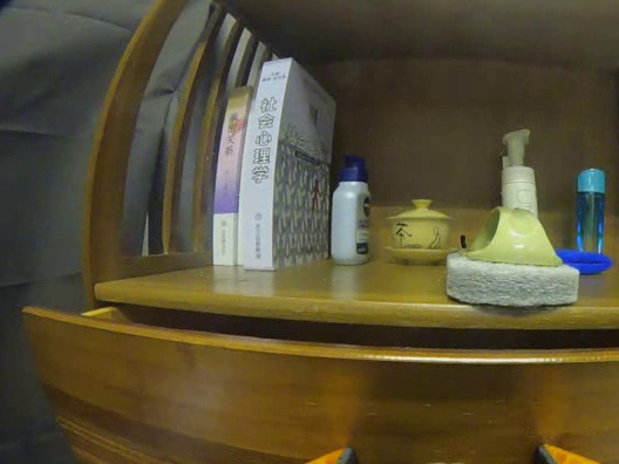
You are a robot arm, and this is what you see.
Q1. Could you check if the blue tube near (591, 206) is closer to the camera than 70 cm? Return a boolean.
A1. true

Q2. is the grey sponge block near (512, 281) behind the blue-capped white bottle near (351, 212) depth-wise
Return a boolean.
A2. false

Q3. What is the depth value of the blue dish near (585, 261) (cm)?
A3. 31.3 cm

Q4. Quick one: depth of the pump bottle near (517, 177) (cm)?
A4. 40.9 cm

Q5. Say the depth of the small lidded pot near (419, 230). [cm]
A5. 40.2 cm

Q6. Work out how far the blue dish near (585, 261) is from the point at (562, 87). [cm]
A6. 35.0 cm

